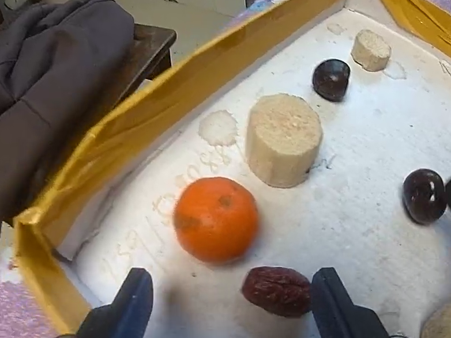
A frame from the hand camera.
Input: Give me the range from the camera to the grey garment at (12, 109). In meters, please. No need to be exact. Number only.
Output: 0.48
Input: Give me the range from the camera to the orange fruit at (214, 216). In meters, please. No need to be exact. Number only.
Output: 0.13
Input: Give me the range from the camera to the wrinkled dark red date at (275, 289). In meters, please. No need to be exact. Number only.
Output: 0.13
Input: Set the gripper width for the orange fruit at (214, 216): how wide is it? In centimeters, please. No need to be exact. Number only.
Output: 3
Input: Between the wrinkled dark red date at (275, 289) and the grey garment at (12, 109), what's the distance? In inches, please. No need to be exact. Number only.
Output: 21
